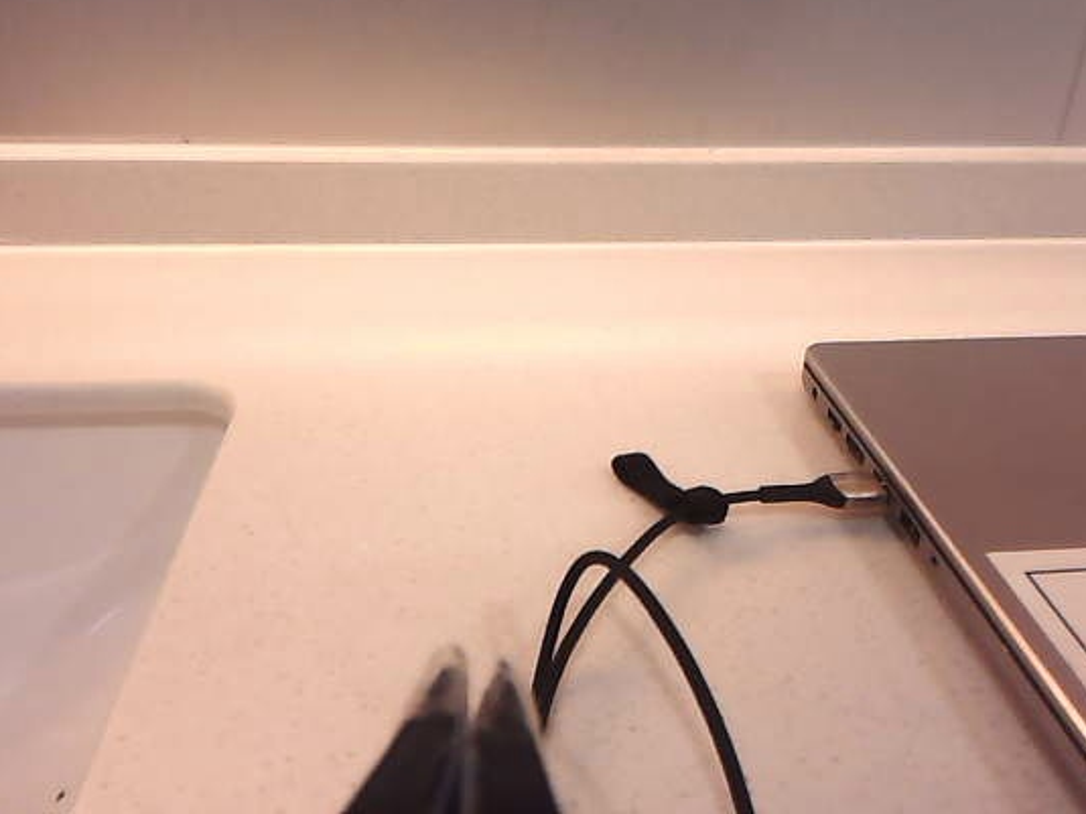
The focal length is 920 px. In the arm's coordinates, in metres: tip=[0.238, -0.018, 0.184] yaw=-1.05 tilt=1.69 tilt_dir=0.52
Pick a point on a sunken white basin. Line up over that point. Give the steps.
Sunken white basin: at (39, 549)
Spot straight below the gripper: below the picture
Offset right in the picture ~ -0.154 m
Offset up in the picture ~ 0.166 m
Picture right, in the arm's axes = (cos(yaw), sin(yaw)) = (cos(-1.05), sin(-1.05)) = (0.498, -0.867)
Picture up, in the arm's axes = (-sin(yaw), cos(yaw)) = (0.867, 0.498)
Move = offset right * picture right + offset up * picture up = -0.154 * (0.498, -0.867) + 0.166 * (0.867, 0.498) = (0.067, 0.216) m
Target = tip + move = (0.238, -0.018) + (0.067, 0.216) = (0.305, 0.198) m
Length of the move = sqrt(0.067**2 + 0.216**2) = 0.226 m
Lined up already (within 0.02 m)? 0.226 >= 0.02, so no
